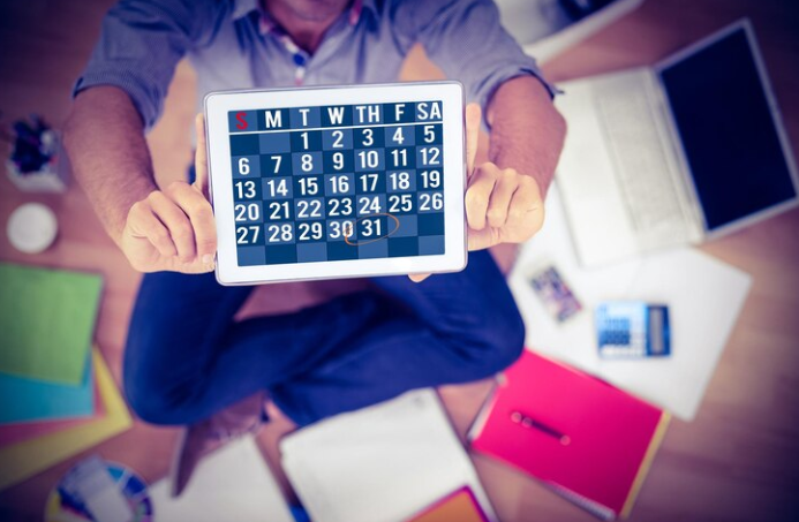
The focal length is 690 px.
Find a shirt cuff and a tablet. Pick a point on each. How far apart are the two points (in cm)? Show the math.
Shirt cuff: at (127, 87), depth ~ 82.5 cm
Tablet: at (337, 181), depth ~ 74.1 cm
Gap across the image ~ 28.6 cm
Depth gap = 82.5 - 74.1 = 8.4 cm
Distance = sqrt(gap across the image**2 + depth gap**2) = sqrt(28.6**2 + 8.4**2) = 29.8 cm
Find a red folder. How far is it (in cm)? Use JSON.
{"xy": [571, 433], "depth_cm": 106.1}
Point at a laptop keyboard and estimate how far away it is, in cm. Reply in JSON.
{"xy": [640, 161], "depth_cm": 106.4}
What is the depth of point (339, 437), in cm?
107.0
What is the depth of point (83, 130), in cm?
80.9
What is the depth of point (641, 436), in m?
1.061
